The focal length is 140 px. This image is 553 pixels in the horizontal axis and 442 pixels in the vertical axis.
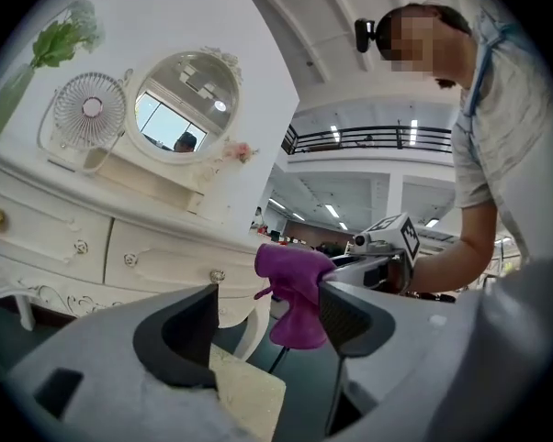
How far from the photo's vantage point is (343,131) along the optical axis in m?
2.785

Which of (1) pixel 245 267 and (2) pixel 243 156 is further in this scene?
(2) pixel 243 156

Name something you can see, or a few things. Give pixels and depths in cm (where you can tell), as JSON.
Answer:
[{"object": "cloth", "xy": [295, 292], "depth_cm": 14.4}, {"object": "seat", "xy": [239, 394]}]

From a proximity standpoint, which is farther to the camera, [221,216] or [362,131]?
[362,131]

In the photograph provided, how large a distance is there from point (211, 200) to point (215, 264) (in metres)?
0.243

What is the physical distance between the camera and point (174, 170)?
46.2cm

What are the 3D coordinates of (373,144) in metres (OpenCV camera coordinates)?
(2.082, -1.624, 2.417)

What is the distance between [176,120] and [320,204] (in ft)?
15.124

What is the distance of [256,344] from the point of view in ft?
1.355

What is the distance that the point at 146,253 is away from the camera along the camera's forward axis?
0.175m

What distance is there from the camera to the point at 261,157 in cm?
83.0

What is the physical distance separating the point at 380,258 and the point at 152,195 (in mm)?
676

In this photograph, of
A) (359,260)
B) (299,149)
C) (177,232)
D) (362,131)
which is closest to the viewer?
(359,260)

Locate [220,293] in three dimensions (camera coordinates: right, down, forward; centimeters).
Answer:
(-12.6, 16.8, 28.3)

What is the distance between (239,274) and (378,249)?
28.6 cm

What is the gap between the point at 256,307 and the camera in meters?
0.419

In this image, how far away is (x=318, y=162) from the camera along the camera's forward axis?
2794mm

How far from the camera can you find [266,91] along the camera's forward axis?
2.388ft
